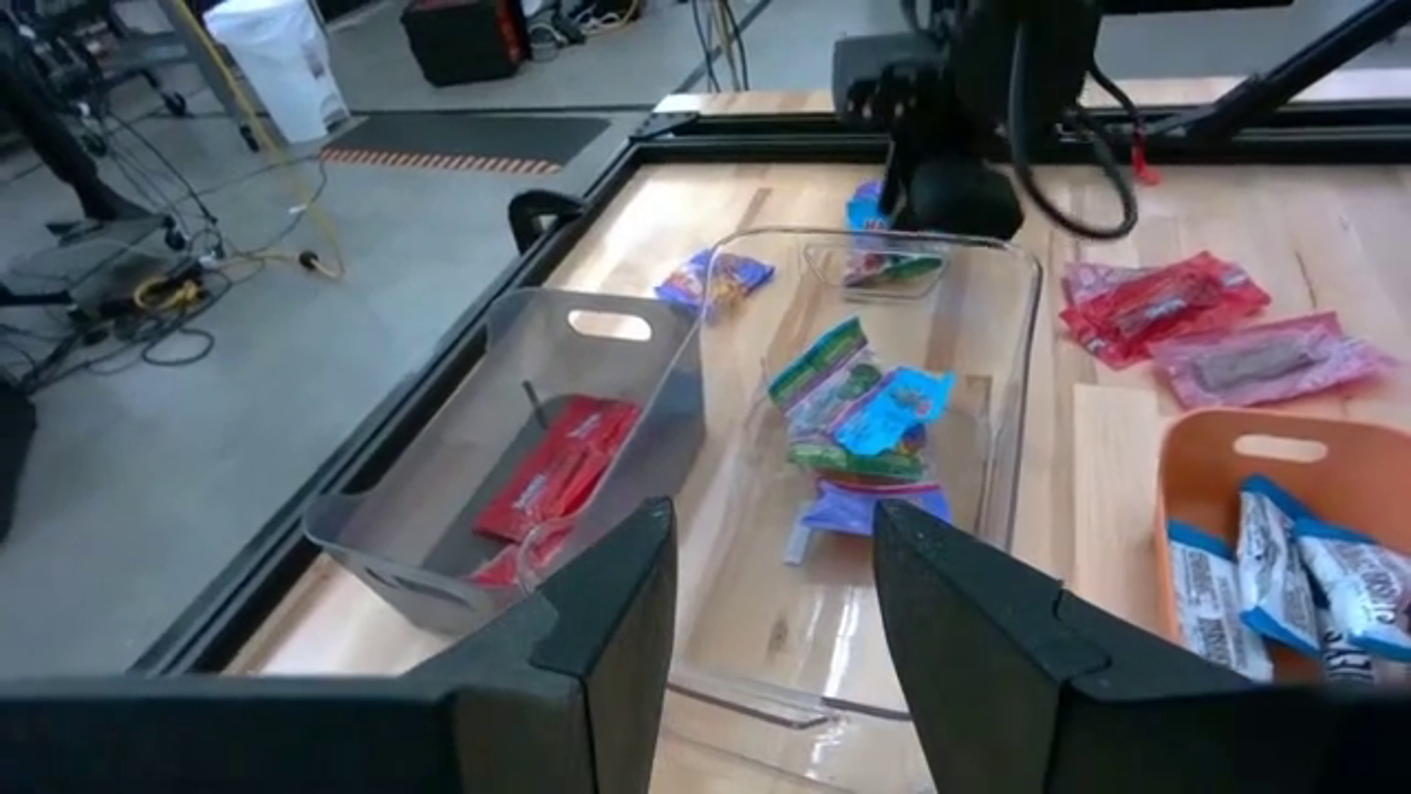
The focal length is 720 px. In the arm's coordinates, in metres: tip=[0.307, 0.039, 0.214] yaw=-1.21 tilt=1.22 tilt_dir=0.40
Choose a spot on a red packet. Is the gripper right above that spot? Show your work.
Red packet: at (1193, 296)
Where the gripper would land: below the picture
Offset right in the picture ≈ 0.268 m
Offset up in the picture ≈ 0.308 m
Picture right, in the arm's axes = (cos(yaw), sin(yaw)) = (cos(-1.21), sin(-1.21)) = (0.353, -0.936)
Picture up, in the arm's axes = (-sin(yaw), cos(yaw)) = (0.936, 0.353)
Move = offset right * picture right + offset up * picture up = 0.268 * (0.353, -0.936) + 0.308 * (0.936, 0.353) = (0.383, -0.142) m
New position = tip + move = (0.307, 0.039) + (0.383, -0.142) = (0.690, -0.103) m
Length of the move = sqrt(0.383^2 + (-0.142)^2) = 0.408 m
Lined up (within 0.02 m)? 0.408 >= 0.02, so no
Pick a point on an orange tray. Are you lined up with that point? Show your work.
Orange tray: at (1334, 462)
Where the gripper would land: below the picture
Offset right in the picture ≈ 0.242 m
Offset up in the picture ≈ 0.147 m
Picture right, in the arm's axes = (cos(yaw), sin(yaw)) = (cos(-1.21), sin(-1.21)) = (0.353, -0.936)
Picture up, in the arm's axes = (-sin(yaw), cos(yaw)) = (0.936, 0.353)
Move = offset right * picture right + offset up * picture up = 0.242 * (0.353, -0.936) + 0.147 * (0.936, 0.353) = (0.223, -0.175) m
New position = tip + move = (0.307, 0.039) + (0.223, -0.175) = (0.530, -0.136) m
Length of the move = sqrt(0.223^2 + (-0.175)^2) = 0.283 m
Lined up (within 0.02 m)? 0.283 >= 0.02, so no
